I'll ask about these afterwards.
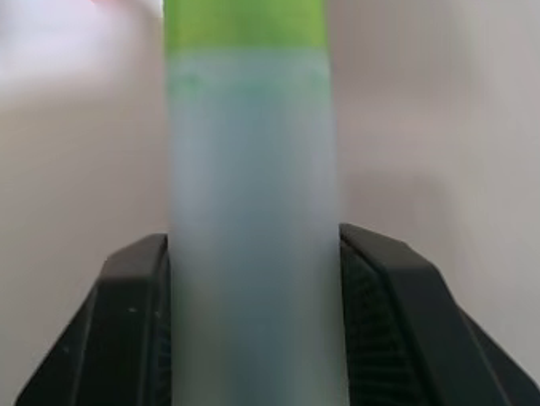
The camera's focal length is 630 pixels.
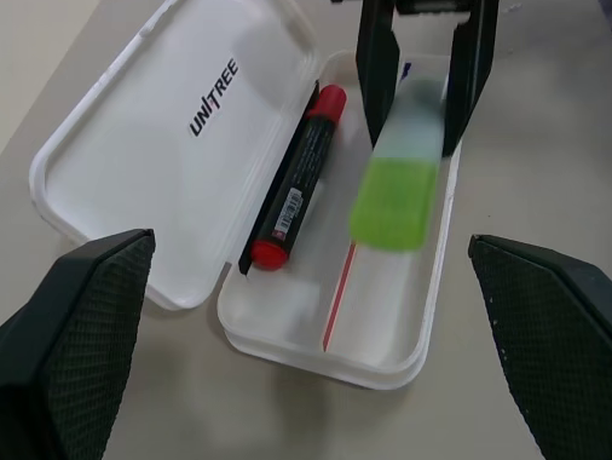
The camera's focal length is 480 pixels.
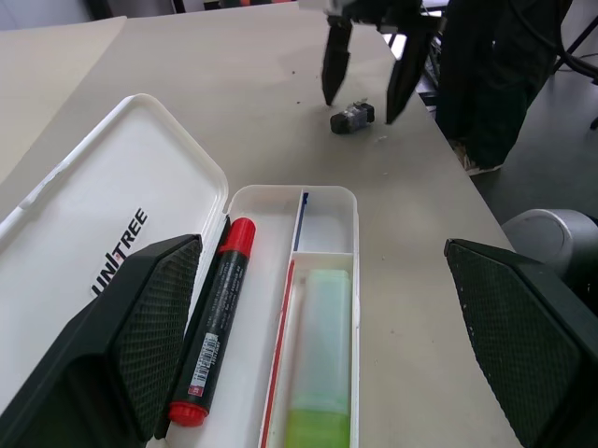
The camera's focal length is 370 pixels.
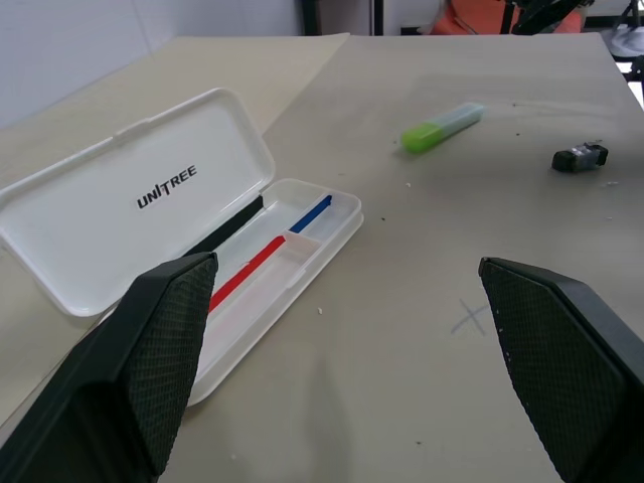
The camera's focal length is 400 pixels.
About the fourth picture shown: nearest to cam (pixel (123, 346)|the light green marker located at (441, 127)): pixel (123, 346)
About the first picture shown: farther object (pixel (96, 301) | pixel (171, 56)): pixel (171, 56)
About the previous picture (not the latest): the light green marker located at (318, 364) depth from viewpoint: 178 mm
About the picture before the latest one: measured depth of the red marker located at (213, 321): 185 mm
